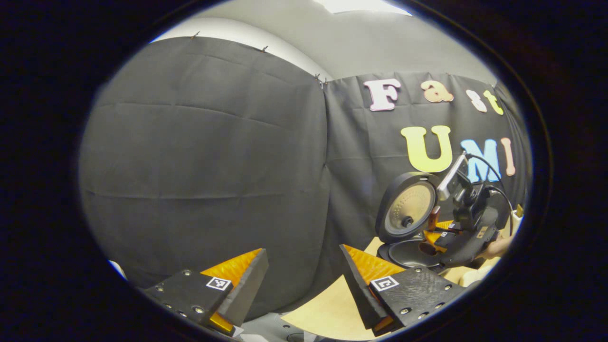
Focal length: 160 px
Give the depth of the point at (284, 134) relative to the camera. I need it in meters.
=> 0.864 m from the camera.
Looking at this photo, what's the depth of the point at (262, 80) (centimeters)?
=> It's 77.7 cm away.
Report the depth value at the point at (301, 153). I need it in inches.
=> Somewhere near 37.2 in.
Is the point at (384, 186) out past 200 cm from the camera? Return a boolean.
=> False
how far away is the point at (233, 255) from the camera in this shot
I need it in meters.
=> I'd say 0.552 m.
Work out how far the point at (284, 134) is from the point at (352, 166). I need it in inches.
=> Approximately 21.1 in.
